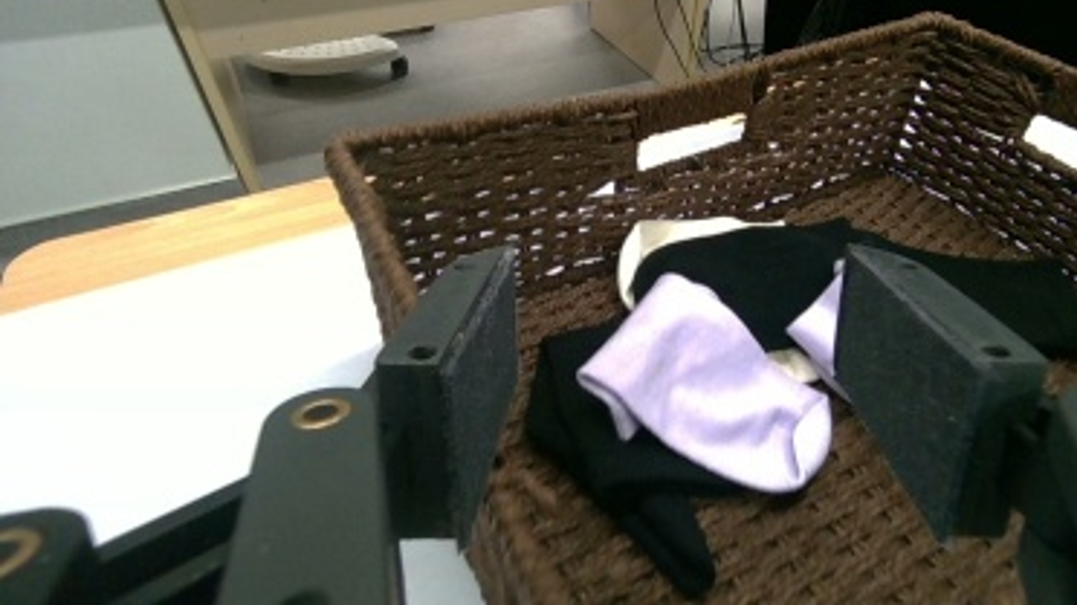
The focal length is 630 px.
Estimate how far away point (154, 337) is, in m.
0.331
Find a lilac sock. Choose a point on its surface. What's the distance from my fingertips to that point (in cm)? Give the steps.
Where the fingertips would meet: at (671, 293), depth ≈ 11.2 cm
Lilac sock: at (684, 377), depth ≈ 28.7 cm
Ahead = object depth - fingertip depth = 28.7 - 11.2 = 17.5 cm
Right of the fingertips ≈ 2.3 cm
Down from the fingertips ≈ 4.9 cm
Total distance = √(ahead² + right² + down²) = √(17.5² + 2.3² + 4.9²) = 18.3 cm
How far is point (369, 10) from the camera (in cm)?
132.3
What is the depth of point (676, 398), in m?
0.279
